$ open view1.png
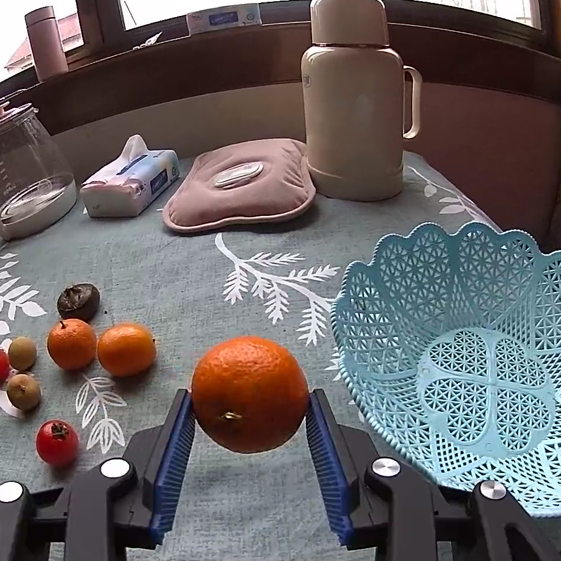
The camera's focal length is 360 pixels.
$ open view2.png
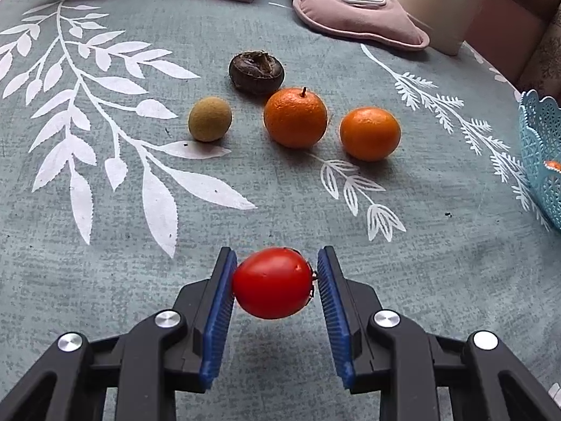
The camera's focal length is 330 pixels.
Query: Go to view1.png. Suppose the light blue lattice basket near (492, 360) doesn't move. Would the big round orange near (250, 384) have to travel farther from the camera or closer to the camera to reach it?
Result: farther
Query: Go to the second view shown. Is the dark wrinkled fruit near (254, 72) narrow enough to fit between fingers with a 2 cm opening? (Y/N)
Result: N
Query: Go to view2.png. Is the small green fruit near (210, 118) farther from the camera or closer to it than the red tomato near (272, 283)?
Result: farther
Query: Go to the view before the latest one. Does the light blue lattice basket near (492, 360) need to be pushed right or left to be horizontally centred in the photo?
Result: left
